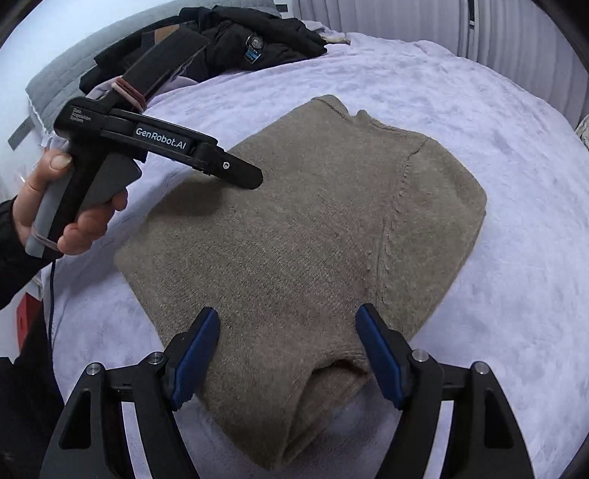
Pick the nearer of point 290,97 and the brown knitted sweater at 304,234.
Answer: The brown knitted sweater at 304,234, I think.
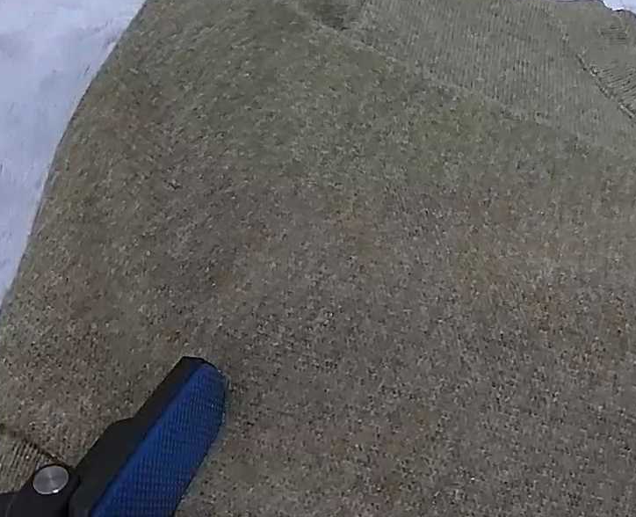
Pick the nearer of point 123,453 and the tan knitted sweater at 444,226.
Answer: Point 123,453, I think.
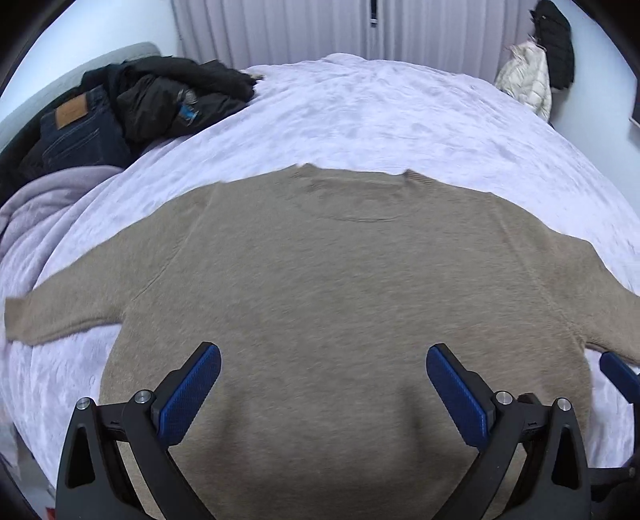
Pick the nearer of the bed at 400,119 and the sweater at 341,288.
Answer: The sweater, I think.
